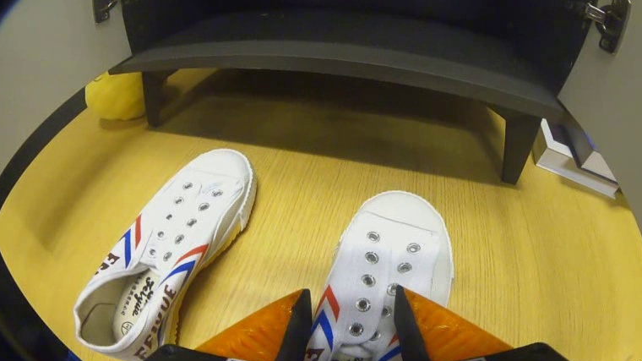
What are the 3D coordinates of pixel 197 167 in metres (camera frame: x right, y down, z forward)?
(-0.108, -0.012, 0.218)

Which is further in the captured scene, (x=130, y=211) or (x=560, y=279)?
(x=130, y=211)

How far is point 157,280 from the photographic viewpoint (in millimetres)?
152

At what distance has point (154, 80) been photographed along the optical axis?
26.5cm

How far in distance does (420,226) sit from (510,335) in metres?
0.133

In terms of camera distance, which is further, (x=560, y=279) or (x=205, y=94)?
(x=205, y=94)

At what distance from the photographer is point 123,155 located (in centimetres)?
28.3

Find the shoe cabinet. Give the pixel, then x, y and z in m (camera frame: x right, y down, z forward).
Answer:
(351,53), at (0.021, -0.112, 0.188)

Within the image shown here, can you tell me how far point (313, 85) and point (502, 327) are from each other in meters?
0.384

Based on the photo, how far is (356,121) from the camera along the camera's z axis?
12.03 inches

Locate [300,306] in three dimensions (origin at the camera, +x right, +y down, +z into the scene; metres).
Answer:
(-0.012, 0.073, 0.125)

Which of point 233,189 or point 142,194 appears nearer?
point 233,189

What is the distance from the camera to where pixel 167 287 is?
0.134 m

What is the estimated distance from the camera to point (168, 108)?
1.115 ft

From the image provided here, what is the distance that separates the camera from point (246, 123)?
1.006ft

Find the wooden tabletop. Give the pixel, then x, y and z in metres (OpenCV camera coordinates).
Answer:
[555,270], at (0.216, 0.097, 0.168)

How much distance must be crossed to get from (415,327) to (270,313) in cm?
6.8

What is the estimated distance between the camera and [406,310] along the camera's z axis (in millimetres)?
111

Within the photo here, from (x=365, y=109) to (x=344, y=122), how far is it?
1.58 inches
